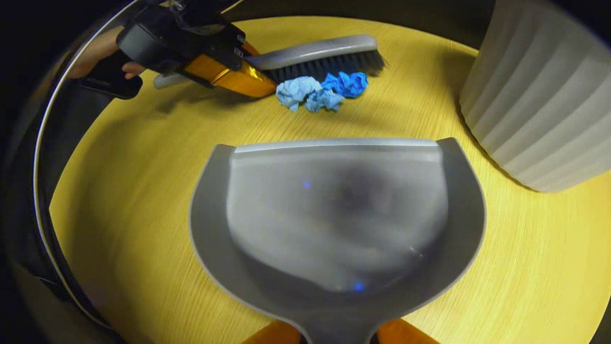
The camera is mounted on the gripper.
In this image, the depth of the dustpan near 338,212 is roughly 17.2 centimetres.
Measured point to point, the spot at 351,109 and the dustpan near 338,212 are 14.7 centimetres apart.
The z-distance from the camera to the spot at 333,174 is 18.4 centimetres.
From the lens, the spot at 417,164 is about 17.3 centimetres away.
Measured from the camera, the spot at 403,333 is 7.9 centimetres away.
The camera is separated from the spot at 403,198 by 16.5 centimetres.
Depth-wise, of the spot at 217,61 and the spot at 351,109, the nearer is the spot at 217,61.
